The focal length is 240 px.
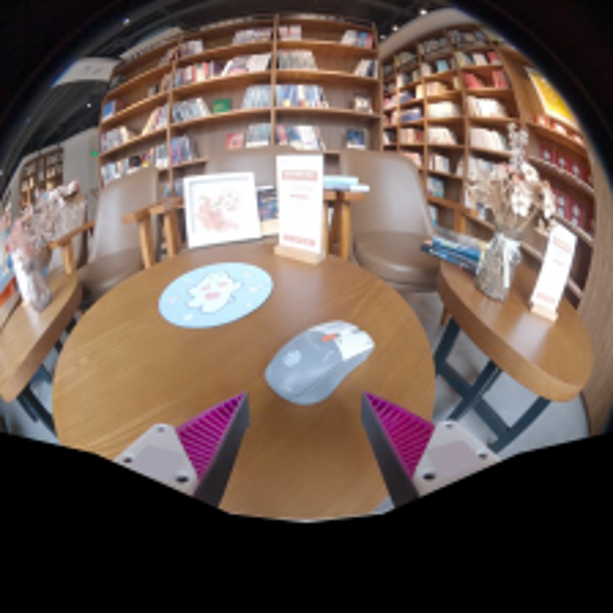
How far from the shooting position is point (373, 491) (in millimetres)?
140

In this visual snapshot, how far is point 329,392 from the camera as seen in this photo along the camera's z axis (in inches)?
8.90

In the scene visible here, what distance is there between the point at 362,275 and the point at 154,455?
42.6 centimetres

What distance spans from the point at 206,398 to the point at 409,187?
1233mm

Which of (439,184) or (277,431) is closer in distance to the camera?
(277,431)

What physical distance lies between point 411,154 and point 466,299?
10.874ft

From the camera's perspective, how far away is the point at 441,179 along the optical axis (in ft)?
7.86

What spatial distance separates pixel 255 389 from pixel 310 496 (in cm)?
12.1

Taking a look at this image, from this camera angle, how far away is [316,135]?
1.53 metres

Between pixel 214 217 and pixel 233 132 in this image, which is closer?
pixel 214 217

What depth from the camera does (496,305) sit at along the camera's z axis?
36.3cm

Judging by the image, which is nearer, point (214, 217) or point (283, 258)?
point (283, 258)

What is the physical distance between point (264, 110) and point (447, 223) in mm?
2395

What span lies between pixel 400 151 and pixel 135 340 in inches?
157.26

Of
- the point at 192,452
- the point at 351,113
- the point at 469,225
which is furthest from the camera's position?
the point at 469,225

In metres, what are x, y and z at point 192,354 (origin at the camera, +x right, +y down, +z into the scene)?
(-0.138, 0.059, 0.263)

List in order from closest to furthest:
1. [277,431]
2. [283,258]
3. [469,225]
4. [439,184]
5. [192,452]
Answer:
[192,452], [277,431], [283,258], [469,225], [439,184]

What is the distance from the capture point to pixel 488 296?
0.39 meters

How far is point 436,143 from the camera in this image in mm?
1964

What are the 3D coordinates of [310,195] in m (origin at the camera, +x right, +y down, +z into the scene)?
(0.007, -0.207, 0.418)

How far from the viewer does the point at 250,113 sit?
54.23 inches

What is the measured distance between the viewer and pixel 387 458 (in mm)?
91

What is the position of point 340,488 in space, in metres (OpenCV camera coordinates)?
(0.026, 0.143, 0.144)
